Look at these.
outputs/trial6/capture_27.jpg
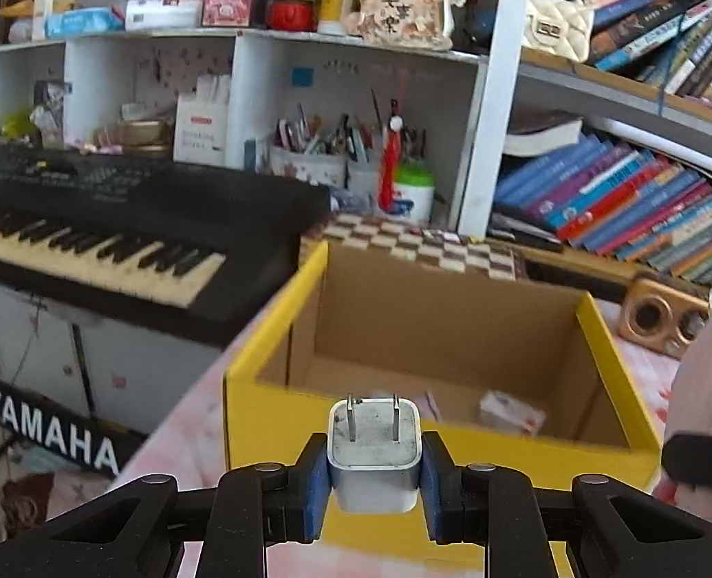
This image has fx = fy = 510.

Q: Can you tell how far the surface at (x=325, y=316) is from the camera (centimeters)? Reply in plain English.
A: Its depth is about 45.4 centimetres.
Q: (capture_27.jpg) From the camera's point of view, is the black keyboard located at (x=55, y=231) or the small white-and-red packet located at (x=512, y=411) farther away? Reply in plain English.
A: I'd go with the black keyboard.
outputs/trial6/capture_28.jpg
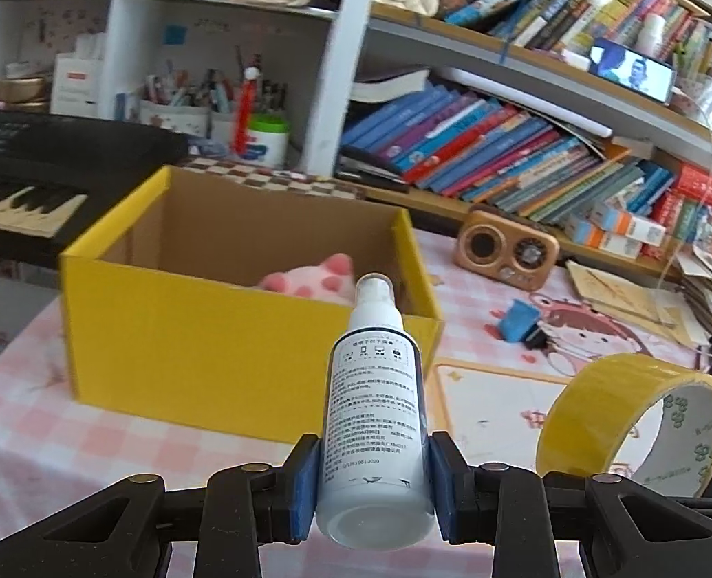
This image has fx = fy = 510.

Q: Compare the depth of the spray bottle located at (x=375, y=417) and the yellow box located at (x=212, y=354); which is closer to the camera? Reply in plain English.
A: The spray bottle, I think.
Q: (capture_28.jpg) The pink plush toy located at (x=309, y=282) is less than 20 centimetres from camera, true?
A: no
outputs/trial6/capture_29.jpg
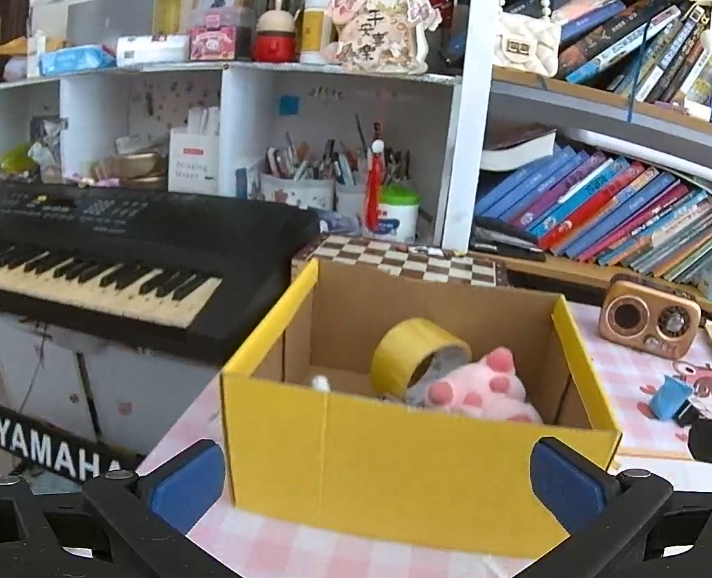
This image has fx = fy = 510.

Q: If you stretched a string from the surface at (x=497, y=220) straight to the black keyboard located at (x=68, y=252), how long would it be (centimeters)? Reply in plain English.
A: Best guess: 66.6 centimetres.
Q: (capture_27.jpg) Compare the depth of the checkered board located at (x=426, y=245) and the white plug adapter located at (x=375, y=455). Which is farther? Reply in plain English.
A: The farther one is the checkered board.
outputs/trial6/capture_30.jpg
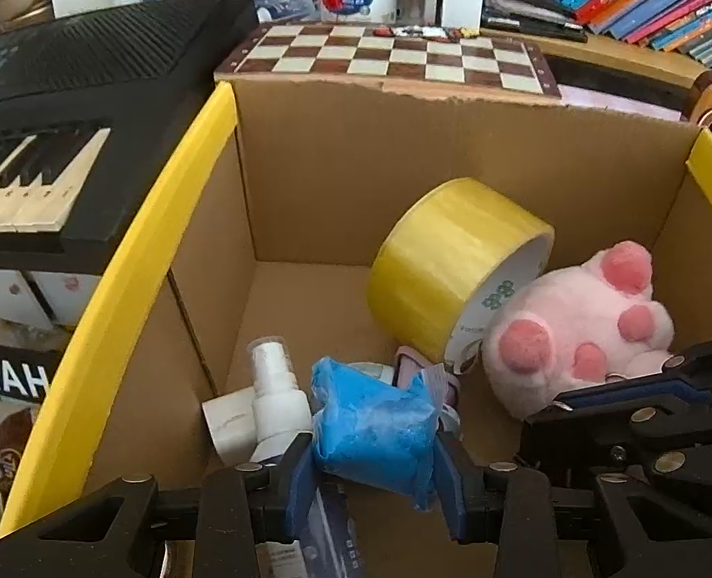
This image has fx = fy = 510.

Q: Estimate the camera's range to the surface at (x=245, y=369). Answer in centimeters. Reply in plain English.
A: The camera is 24.5 centimetres from the surface at (x=245, y=369).
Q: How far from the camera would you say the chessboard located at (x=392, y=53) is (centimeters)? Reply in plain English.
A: Roughly 40.5 centimetres from the viewpoint.
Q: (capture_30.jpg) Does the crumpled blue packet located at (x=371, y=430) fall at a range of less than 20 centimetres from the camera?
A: yes
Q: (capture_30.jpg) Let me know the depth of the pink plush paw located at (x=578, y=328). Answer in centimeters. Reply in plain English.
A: Maybe 18.0 centimetres.
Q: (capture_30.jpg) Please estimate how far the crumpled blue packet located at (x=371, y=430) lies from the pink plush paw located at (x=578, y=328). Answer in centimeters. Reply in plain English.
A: Just about 9.4 centimetres.
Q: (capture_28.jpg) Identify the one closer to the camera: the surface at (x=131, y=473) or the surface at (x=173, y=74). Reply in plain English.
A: Going with the surface at (x=131, y=473).
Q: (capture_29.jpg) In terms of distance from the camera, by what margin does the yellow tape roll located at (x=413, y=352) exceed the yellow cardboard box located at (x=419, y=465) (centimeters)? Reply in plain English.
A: Just about 12.8 centimetres.
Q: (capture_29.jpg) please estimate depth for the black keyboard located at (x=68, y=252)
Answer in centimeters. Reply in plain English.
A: 69.0 centimetres or so.
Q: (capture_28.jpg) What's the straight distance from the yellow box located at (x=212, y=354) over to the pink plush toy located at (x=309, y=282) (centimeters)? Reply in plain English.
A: Around 12.9 centimetres.
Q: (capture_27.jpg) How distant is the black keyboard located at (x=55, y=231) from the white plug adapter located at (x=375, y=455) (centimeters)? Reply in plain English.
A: They're about 67.7 centimetres apart.
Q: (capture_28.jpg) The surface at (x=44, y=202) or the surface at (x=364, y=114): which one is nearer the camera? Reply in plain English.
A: I'd say the surface at (x=44, y=202).
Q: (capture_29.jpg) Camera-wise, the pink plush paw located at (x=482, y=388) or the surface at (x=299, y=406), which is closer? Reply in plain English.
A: The surface at (x=299, y=406) is nearer the lens.
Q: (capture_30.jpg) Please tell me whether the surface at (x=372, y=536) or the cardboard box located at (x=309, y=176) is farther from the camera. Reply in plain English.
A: That would be the cardboard box located at (x=309, y=176).
